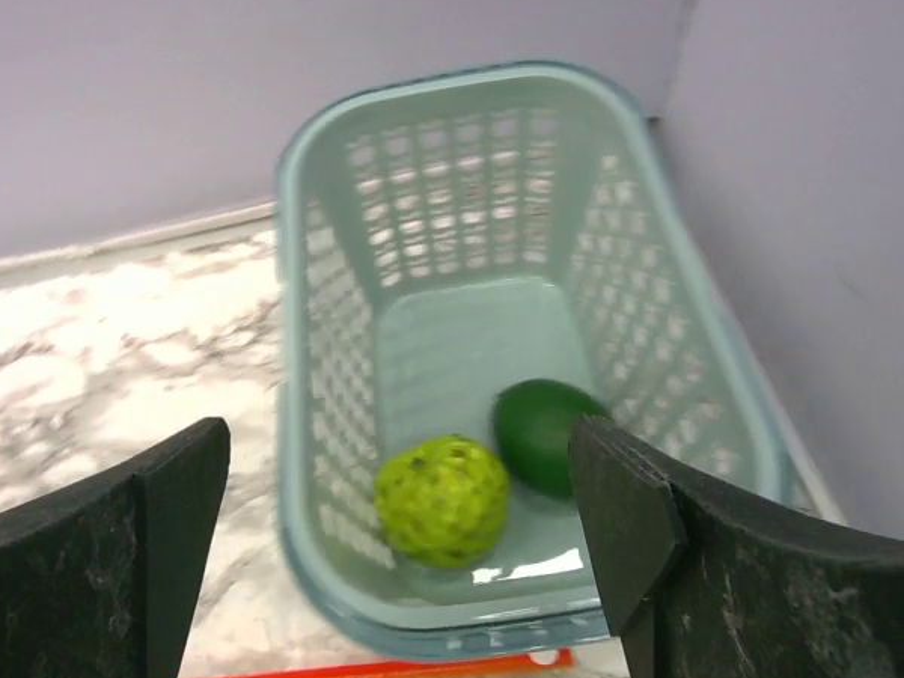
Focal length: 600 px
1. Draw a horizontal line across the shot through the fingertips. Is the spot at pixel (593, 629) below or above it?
below
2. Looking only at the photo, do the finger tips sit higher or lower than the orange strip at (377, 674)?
higher
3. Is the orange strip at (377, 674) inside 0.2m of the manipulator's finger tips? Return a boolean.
false
